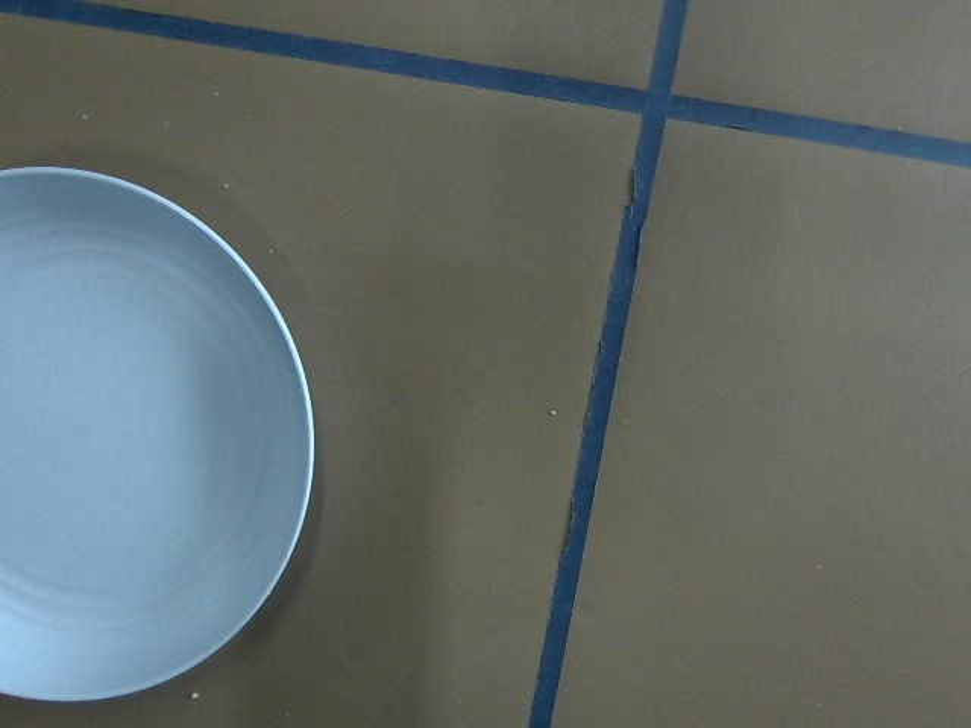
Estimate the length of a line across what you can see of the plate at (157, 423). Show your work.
Real size ≈ 21.2 cm
Opposite edges: (157, 194), (157, 683)
Size in the image = 683 - 194 = 489 px
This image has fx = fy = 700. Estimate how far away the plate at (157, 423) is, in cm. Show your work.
Depth = focal length · real size / size in the image = 700 · 21.2 / 489 = 30.3 cm
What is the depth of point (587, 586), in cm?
31.9
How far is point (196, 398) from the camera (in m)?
0.315
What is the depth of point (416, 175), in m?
0.310
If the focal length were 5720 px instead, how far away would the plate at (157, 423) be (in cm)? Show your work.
Depth = focal length · real size / size in the image = 5720 · 21.2 / 489 = 248.0 cm
